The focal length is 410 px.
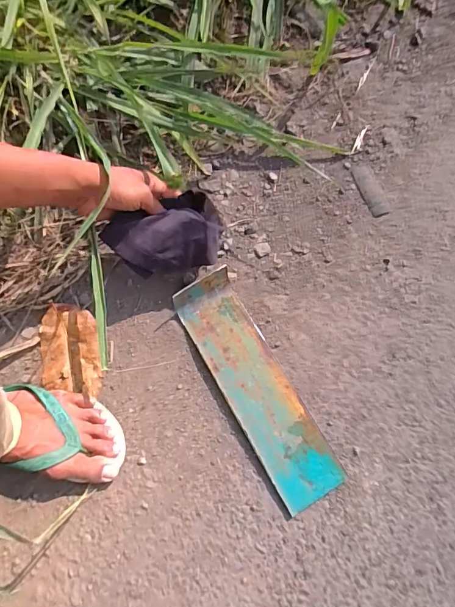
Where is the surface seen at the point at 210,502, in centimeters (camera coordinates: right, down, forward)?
(-2.1, 25.4, 51.9)

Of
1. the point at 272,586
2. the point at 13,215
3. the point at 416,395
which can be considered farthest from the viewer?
the point at 13,215

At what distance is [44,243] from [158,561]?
46.1 cm

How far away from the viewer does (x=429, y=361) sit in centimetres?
56.7

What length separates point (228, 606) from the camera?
482 millimetres

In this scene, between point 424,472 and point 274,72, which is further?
point 274,72

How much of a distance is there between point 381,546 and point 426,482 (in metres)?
0.098

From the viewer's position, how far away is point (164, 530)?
1.673 feet

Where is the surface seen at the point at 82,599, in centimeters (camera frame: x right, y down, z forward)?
(-17.5, 35.6, 48.9)

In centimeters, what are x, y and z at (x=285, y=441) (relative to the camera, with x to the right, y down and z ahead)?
(7.6, 18.1, 53.2)

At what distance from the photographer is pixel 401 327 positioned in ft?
1.925

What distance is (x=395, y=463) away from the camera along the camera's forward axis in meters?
0.529

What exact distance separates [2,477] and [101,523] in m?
0.152

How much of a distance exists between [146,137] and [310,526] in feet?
2.049

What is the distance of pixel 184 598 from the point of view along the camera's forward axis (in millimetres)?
485

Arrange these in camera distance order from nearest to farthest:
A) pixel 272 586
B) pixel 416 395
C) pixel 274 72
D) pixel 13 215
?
pixel 272 586 → pixel 416 395 → pixel 13 215 → pixel 274 72

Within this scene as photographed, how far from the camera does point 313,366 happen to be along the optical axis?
0.574 metres

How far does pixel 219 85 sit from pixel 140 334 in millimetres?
456

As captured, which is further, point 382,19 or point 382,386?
point 382,19

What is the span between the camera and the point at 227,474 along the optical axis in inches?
20.81

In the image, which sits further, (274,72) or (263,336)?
(274,72)

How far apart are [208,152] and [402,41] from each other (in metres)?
0.452

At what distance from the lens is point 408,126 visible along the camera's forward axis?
2.308ft
